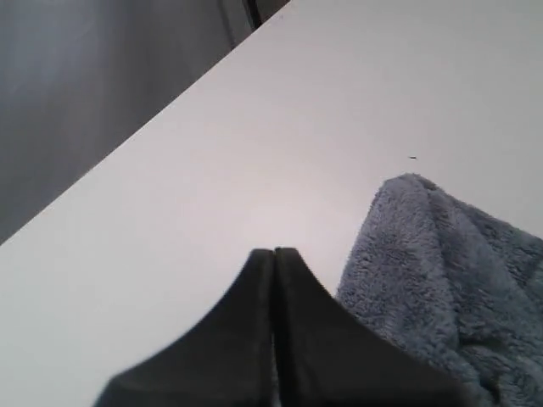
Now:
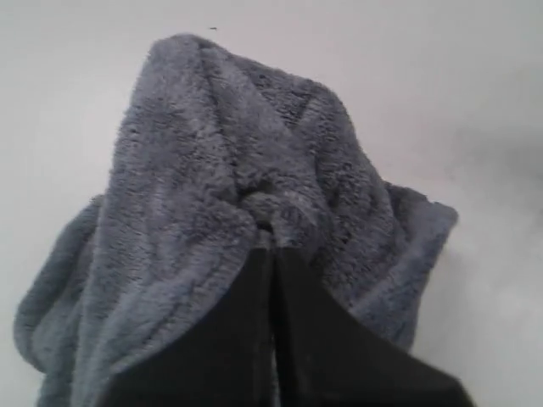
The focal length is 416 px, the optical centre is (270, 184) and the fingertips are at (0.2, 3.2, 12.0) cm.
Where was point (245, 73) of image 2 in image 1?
[471, 221]
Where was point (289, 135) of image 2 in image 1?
[523, 296]
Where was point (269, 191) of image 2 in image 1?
[496, 349]
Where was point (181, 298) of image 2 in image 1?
out of view
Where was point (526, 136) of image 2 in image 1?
out of view
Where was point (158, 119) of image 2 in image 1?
[391, 253]
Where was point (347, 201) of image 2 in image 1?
out of view
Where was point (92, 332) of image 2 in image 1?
out of view
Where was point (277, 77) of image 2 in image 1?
[505, 230]
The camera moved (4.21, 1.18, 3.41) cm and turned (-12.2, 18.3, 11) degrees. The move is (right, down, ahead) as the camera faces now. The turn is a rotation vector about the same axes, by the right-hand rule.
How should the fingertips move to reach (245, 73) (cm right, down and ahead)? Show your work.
Match in image 1: (471, 221)
Lens distortion: small
Without the rotation = (471, 221) rotated by (12.2, -18.3, -11) degrees = (321, 109)
Parallax in x = 321 - 245 = 76 px
Pixels from centre = 321 - 270 = 51 px
Depth = (focal length × move right - pixels from centre × move ahead) / parallax = (416 × 4.21 - 51 × 3.41) / 76 = (1751.36 - 173.91) / 76 = 1577.45 / 76 = 20.8 cm
Right of the camera = (x - centre x) × depth / focal length = (245 - 270) × 20.8 / 416 = -1.2 cm
Down from the camera = (y - centre y) × depth / focal length = (73 - 184) × 20.8 / 416 = -5.6 cm
From the fingertips = (right, down, depth) - fingertips = (-1.2, -5.6, 20.8) - (0.2, 3.2, 12.0) = (-1.4, -8.8, 8.8) cm
Between the fingers? no
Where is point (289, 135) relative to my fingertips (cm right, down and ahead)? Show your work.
Match in image 1: (523, 296)
Lens distortion: small
Without the rotation = (523, 296) rotated by (12.2, -18.3, -11) degrees = (369, 166)
Parallax in x = 369 - 289 = 80 px
Pixels from centre = 369 - 270 = 99 px
Depth = (focal length × move right - pixels from centre × move ahead) / parallax = (416 × 4.21 - 99 × 3.41) / 80 = (1751.36 - 337.59) / 80 = 1413.77 / 80 = 17.7 cm
Right of the camera = (x - centre x) × depth / focal length = (289 - 270) × 17.7 / 416 = 0.8 cm
Down from the camera = (y - centre y) × depth / focal length = (135 - 184) × 17.7 / 416 = -2.1 cm
From the fingertips = (right, down, depth) - fingertips = (0.8, -2.1, 17.7) - (0.2, 3.2, 12.0) = (0.6, -5.3, 5.7) cm
Between the fingers? no
